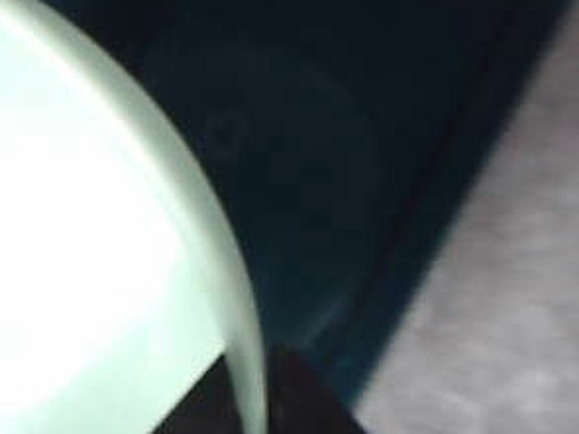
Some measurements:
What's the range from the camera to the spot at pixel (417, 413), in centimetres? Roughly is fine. The spot at pixel (417, 413) is at a depth of 23 centimeters.
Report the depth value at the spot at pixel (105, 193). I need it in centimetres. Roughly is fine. In this image, the depth of the spot at pixel (105, 193) is roughly 14 centimeters.
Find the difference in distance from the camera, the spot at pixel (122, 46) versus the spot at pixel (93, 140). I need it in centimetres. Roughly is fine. Measured from the camera, the spot at pixel (122, 46) sits behind the spot at pixel (93, 140) by 9 centimeters.
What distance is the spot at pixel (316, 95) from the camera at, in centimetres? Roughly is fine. The spot at pixel (316, 95) lies at roughly 22 centimeters from the camera.
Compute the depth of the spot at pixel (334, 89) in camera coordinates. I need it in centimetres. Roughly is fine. The depth of the spot at pixel (334, 89) is 22 centimeters.
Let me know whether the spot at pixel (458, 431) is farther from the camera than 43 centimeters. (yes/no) no
